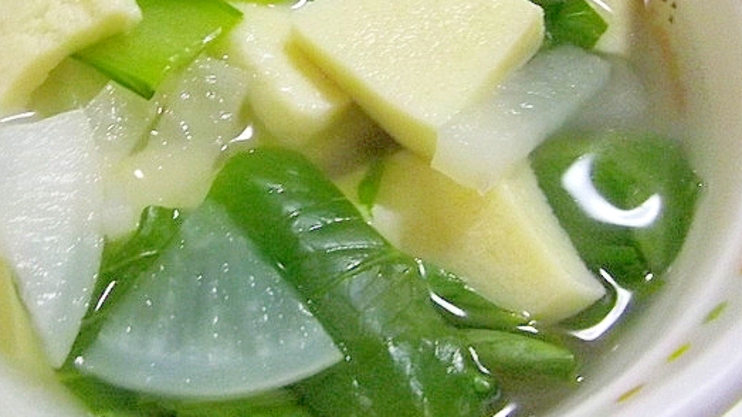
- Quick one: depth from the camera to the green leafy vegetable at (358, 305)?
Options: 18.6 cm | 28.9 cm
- 18.6 cm
